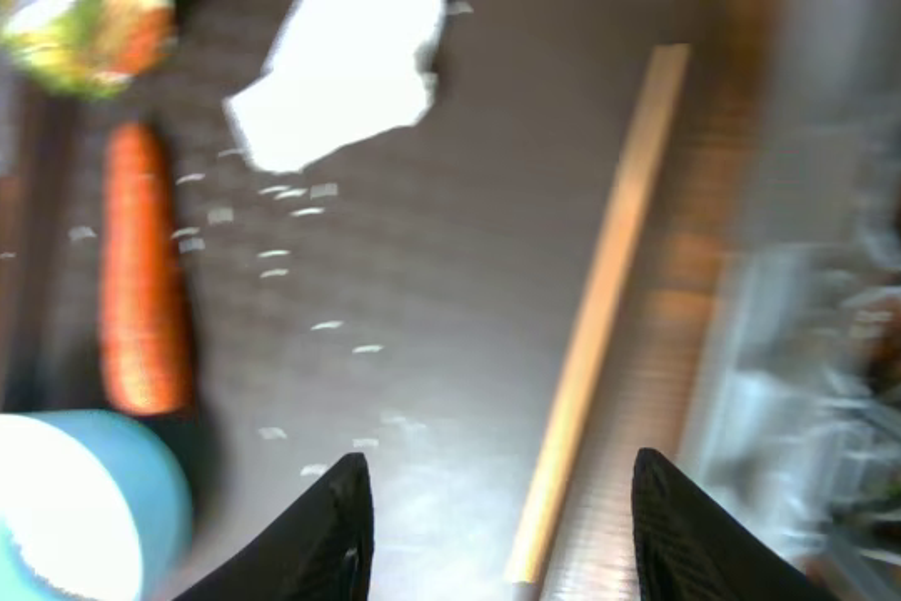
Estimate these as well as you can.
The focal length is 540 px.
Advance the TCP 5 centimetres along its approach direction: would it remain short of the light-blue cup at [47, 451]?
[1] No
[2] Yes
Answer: 2
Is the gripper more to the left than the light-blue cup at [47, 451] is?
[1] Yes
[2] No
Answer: 2
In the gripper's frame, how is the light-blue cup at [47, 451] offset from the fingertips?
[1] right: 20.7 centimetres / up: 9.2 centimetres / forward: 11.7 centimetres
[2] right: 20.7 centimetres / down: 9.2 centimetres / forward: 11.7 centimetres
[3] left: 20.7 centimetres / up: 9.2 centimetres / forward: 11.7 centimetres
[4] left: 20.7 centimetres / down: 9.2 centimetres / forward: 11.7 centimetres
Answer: 4
